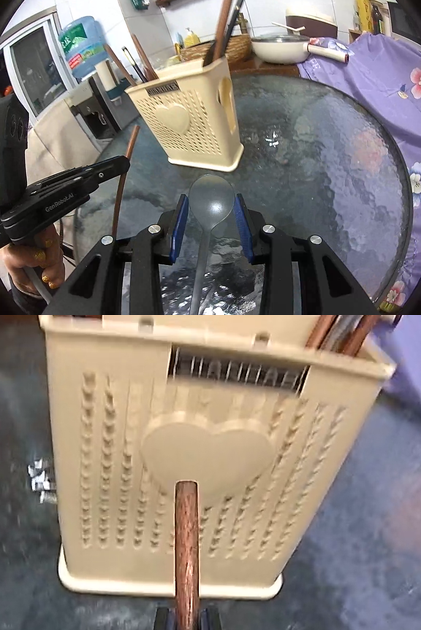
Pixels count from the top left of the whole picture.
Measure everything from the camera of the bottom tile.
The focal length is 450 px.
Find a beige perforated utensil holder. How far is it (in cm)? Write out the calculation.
Pixel: (191, 451)
Edges: (51, 431), (349, 449)
Apparent size = √((349 − 51)² + (449 − 431)²) = 299 px
Physical size ≈ 12.9 cm
Distance from the camera = focal length × physical size ÷ apparent size = 450 × 12.9 ÷ 299 = 19.4 cm
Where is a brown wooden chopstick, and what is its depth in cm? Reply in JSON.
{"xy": [187, 568], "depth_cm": 12.7}
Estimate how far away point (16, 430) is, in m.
0.35
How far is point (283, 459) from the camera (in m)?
0.19
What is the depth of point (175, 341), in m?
0.15
